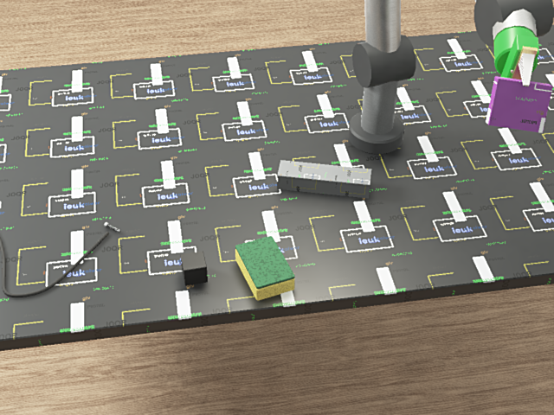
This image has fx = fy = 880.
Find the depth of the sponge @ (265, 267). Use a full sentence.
The distance between the camera and the sponge @ (265, 267) comes out to 1.52 meters.
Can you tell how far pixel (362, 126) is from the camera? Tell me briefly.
The distance from the camera to pixel (362, 126) is 1.82 meters.
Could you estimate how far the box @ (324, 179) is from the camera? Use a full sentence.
Looking through the camera, the box @ (324, 179) is about 1.70 meters away.
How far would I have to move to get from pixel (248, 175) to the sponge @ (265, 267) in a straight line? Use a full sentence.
A straight line from pixel (248, 175) to the sponge @ (265, 267) would be 0.29 meters long.
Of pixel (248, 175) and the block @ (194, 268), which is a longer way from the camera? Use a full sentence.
Of the two, pixel (248, 175) and the block @ (194, 268), the farther is pixel (248, 175).
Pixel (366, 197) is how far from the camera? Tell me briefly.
Pixel (366, 197) is at a depth of 1.71 meters.
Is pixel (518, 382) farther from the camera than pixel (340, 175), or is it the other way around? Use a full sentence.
As for pixel (518, 382) and pixel (340, 175), the farther away is pixel (518, 382).
